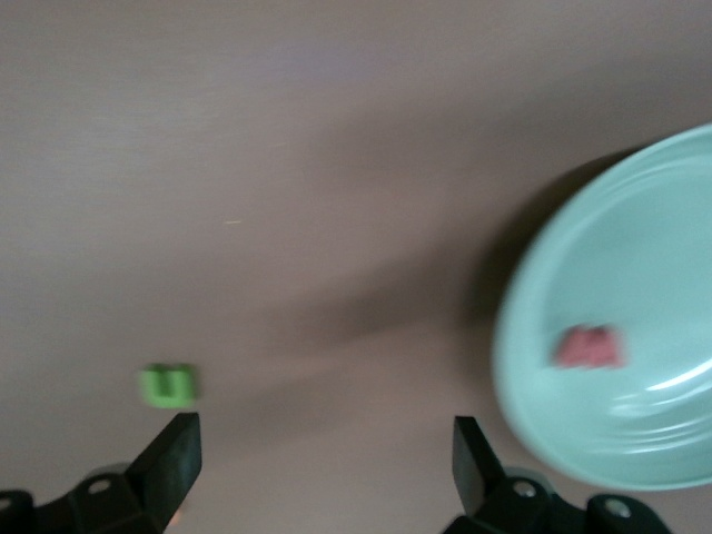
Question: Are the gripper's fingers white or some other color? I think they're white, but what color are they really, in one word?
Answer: Black

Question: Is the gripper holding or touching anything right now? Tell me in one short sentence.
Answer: No, the gripper's jaws are open with nothing between them.

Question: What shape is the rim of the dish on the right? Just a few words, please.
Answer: Round and curved

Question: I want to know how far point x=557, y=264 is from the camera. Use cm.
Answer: 21.6 cm

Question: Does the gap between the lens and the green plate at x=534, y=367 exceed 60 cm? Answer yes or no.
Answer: no

